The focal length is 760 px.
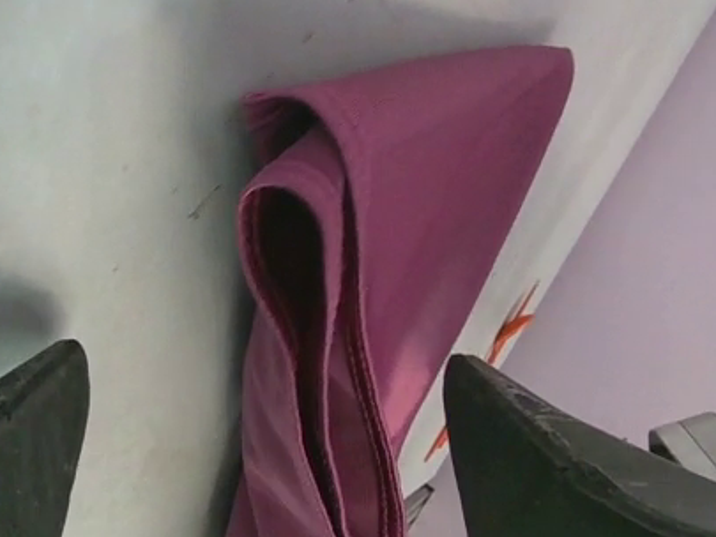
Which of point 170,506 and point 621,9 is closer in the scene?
point 170,506

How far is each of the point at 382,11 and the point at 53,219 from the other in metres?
0.107

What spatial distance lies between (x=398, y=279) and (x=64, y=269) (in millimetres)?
145

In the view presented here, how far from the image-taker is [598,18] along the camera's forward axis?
0.409 meters

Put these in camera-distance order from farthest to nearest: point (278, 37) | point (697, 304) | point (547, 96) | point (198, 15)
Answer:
1. point (697, 304)
2. point (547, 96)
3. point (278, 37)
4. point (198, 15)

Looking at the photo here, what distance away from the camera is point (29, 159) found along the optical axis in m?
0.116

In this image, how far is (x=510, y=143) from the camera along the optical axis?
0.958 ft

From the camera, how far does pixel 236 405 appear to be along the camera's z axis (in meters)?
0.250

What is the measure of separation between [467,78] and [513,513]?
15.3cm

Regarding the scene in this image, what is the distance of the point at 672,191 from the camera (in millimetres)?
885

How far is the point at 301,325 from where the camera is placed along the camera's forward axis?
0.170 metres

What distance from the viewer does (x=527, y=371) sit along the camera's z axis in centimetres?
92.4

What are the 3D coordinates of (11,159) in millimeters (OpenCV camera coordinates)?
(-54, -17, 114)

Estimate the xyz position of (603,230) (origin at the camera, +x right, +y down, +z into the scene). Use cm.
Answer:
(27.6, -4.3, 90.5)

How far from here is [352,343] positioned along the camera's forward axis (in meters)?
0.186

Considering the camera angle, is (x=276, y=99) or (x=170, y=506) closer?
(x=276, y=99)

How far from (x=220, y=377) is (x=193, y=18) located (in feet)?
0.399

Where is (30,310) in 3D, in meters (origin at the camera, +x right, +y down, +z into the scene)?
(-0.061, 0.008, 0.135)

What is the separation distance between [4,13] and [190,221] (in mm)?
73

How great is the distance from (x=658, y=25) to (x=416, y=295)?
1.330 feet

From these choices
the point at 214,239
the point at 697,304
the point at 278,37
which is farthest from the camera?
the point at 697,304

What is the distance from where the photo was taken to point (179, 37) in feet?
0.439

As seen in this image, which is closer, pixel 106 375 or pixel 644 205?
pixel 106 375
